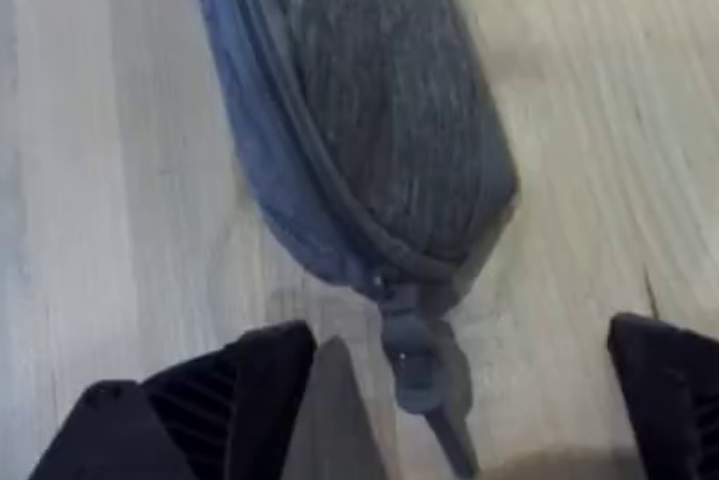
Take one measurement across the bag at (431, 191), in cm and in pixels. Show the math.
True size ≈ 7.8 cm
Edge pixels: (282, 245), (512, 162)
Size in pixels = √((512 - 282)² + (245 - 162)²) = 245 px
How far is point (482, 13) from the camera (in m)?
0.239
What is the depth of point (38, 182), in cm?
26.7
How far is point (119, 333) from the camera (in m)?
0.246
